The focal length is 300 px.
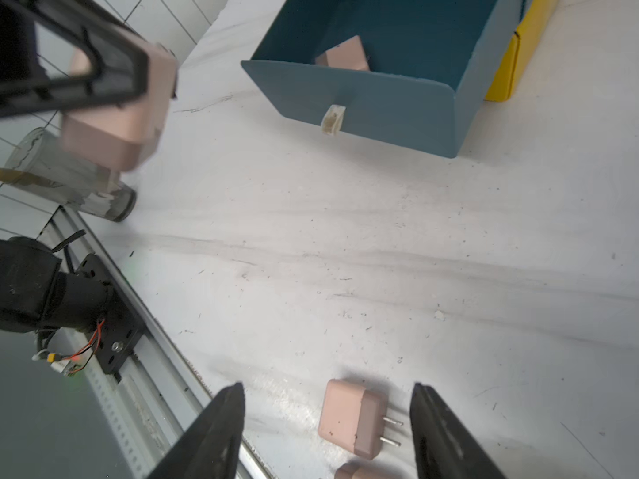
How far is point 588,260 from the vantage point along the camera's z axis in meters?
0.217

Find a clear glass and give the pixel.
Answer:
(74, 179)

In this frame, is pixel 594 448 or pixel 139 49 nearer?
pixel 139 49

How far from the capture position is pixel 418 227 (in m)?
0.282

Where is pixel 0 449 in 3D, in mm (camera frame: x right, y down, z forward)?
(-429, 263, 415)

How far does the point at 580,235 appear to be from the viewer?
8.86 inches

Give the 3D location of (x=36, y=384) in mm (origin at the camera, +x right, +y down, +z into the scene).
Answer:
(-400, 191, 433)

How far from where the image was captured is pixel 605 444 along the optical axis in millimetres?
183

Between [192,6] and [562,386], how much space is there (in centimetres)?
82.1

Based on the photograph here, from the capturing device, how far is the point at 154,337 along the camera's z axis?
374 millimetres

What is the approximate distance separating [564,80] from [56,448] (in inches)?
26.56

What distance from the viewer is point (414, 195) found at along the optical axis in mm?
296

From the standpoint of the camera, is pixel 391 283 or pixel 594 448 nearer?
pixel 594 448

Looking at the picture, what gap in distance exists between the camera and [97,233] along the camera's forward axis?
20.22 inches

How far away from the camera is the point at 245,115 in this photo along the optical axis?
1.516 ft

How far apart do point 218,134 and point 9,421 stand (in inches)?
18.81

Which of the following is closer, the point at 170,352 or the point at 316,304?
the point at 316,304

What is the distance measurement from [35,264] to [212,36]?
50.6 cm
